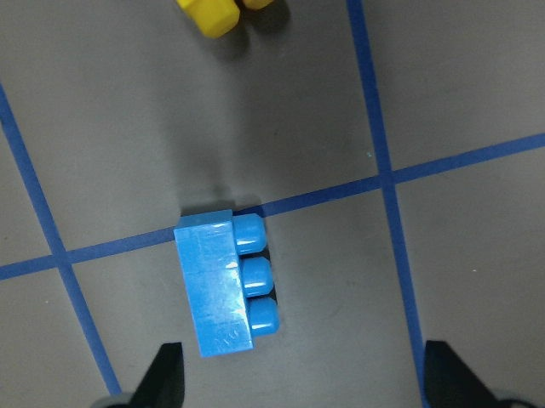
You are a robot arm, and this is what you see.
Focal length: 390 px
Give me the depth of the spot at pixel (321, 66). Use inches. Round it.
approx. 10 inches
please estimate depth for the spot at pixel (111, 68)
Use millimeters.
approx. 250 millimeters
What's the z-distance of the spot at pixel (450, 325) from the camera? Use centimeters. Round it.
approx. 31 centimeters
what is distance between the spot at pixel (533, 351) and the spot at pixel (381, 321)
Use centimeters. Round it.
approx. 13 centimeters
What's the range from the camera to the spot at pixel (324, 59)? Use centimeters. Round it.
approx. 26 centimeters
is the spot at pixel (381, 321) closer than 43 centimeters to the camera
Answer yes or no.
yes
